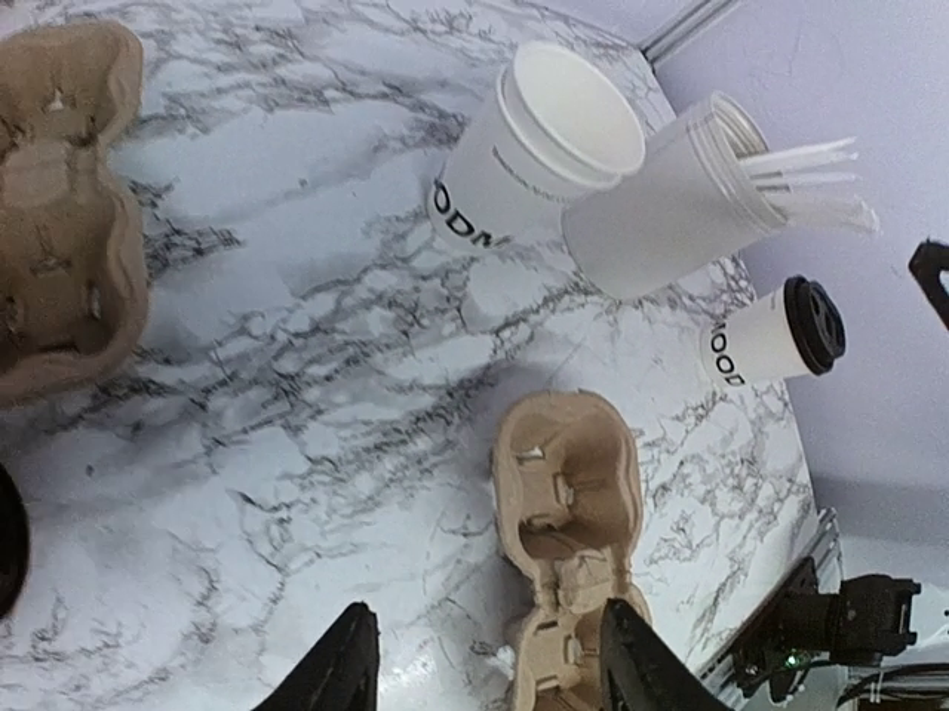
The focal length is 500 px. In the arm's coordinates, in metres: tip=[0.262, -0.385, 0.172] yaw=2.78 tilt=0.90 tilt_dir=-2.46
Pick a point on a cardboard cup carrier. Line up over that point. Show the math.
Cardboard cup carrier: pixel (74, 285)
Spot straight below the gripper: (312, 562)
Offset right in the image ≈ -0.138 m
Offset up in the image ≈ 0.118 m
Image right, in the arm's axes = (cos(yaw), sin(yaw)) = (cos(2.78), sin(2.78)) = (-0.935, 0.354)
Image up, in the arm's axes = (-sin(yaw), cos(yaw)) = (-0.354, -0.935)
Move = offset right × image right + offset up × image up = -0.138 × (-0.935, 0.354) + 0.118 × (-0.354, -0.935) = (0.087, -0.159) m
Target = tip + move = (0.262, -0.385) + (0.087, -0.159) = (0.349, -0.544) m
Length of the move = √(0.087² + (-0.159)²) = 0.181 m
Lined up before moving (within 0.02 m)? 0.181 ≥ 0.02, so no
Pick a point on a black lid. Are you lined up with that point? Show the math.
Black lid: pixel (816, 322)
Spot straight below the gripper: (312, 562)
Offset right in the image ≈ 0.340 m
Offset up in the image ≈ 0.159 m
Image right, in the arm's axes = (cos(yaw), sin(yaw)) = (cos(2.78), sin(2.78)) = (-0.935, 0.354)
Image up, in the arm's axes = (-sin(yaw), cos(yaw)) = (-0.354, -0.935)
Move = offset right × image right + offset up × image up = 0.340 × (-0.935, 0.354) + 0.159 × (-0.354, -0.935) = (-0.374, -0.028) m
Target = tip + move = (0.262, -0.385) + (-0.374, -0.028) = (-0.112, -0.413) m
Length of the move = √((-0.374)² + (-0.028)²) = 0.375 m
Lined up (within 0.02 m)? 0.375 ≥ 0.02, so no
